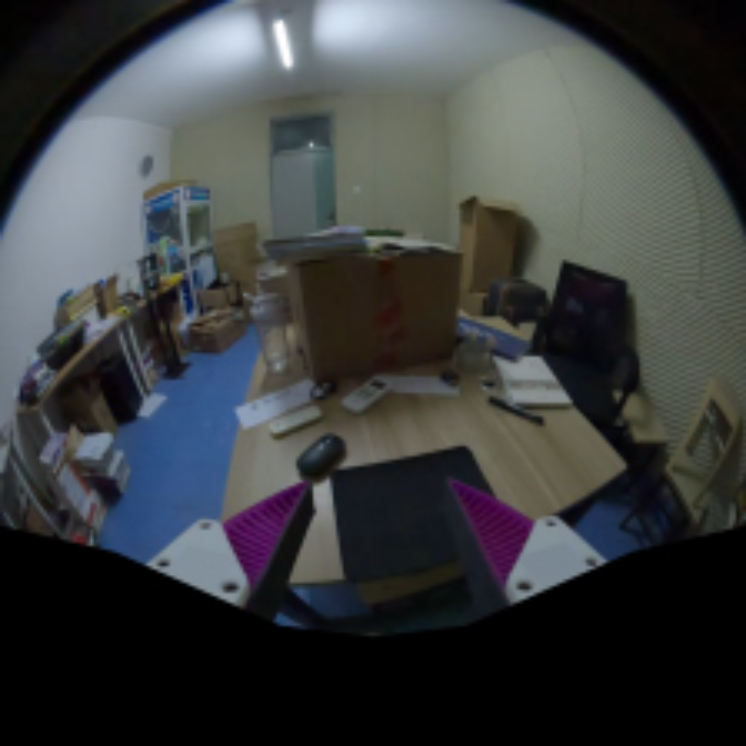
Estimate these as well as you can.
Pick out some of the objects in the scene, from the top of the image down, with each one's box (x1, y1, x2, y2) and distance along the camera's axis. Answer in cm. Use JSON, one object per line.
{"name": "large cardboard box", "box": [460, 196, 520, 293], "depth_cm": 196.1}
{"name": "large cardboard box", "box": [213, 223, 266, 293], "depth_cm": 293.3}
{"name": "large cardboard box", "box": [290, 253, 463, 383], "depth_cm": 66.4}
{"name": "black office chair", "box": [533, 263, 639, 453], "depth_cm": 127.0}
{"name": "clear plastic bottle", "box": [250, 293, 290, 373], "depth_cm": 70.0}
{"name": "large cardboard box", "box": [190, 310, 246, 353], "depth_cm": 251.7}
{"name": "open notebook", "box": [493, 356, 573, 406], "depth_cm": 68.4}
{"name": "white remote control", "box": [343, 376, 390, 413], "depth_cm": 67.4}
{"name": "white paper sheet", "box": [383, 376, 460, 396], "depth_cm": 72.8}
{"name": "white paper sheet", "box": [236, 380, 313, 430], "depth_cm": 63.6}
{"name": "white paper sheet", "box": [137, 393, 167, 420], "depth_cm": 190.7}
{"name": "white remote control", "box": [270, 406, 323, 436], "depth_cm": 60.7}
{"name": "black computer mouse", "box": [296, 433, 346, 480], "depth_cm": 48.4}
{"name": "black mouse pad", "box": [333, 446, 493, 583], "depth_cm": 39.3}

